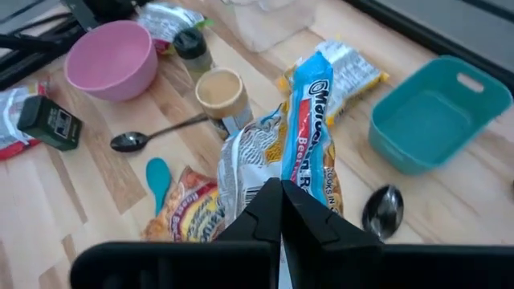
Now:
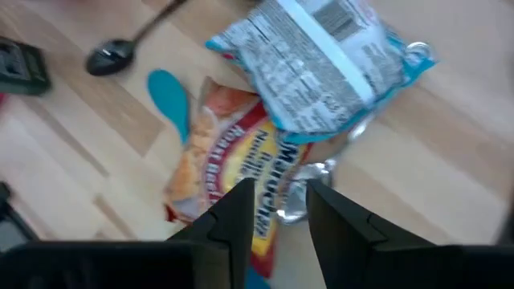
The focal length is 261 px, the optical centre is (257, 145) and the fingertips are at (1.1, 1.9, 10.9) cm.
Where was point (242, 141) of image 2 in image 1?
[196, 202]
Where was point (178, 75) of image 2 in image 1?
[170, 164]
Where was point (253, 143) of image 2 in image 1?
[202, 203]
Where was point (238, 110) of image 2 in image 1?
[198, 184]
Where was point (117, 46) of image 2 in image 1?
[138, 137]
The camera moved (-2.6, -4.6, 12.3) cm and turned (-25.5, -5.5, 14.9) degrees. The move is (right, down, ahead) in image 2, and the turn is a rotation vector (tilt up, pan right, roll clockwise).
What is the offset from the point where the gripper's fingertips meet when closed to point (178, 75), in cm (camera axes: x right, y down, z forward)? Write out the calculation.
Match in image 1: (170, 164)
Lens distortion: small, but the point shifts too little to triangulate reliably
Estimated depth: about 26.7 cm
Right of the camera = (x - centre x) * depth / focal length = (178 - 257) * 26.7 / 261 = -8.1 cm
Down from the camera = (y - centre y) * depth / focal length = (75 - 145) * 26.7 / 261 = -7.2 cm
From the fingertips = (right, down, depth) - fingertips = (-8.1, -7.2, 26.7) - (1.1, 1.9, 10.9) = (-9.2, -9.1, 15.8) cm
Would the fingertips close on that exact spot? no
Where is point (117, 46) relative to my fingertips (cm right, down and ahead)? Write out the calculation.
Match in image 1: (138, 137)
Lens distortion: small
With the camera's turn undone = (138, 137) rotated by (25.5, 5.5, -14.9) degrees = (144, 46)
Disparity in x = 144 - 117 = 27 px
Pixels from centre = 144 - 257 = -113 px
Depth = (focal length * move right - pixels from centre * move ahead) / disparity = (261 * (-2.6) - (-113) * 12.3) / 27 = (-678.6 - (-1389.9)) / 27 = 711.3 / 27 = 26.3 cm
Right of the camera: about -14.2 cm
Down from the camera: about -10.1 cm
From the fingertips = (right, down, depth) - fingertips = (-14.2, -10.1, 26.3) - (1.1, 1.9, 10.9) = (-15.3, -12.0, 15.4) cm
Would the fingertips close on that exact spot? no
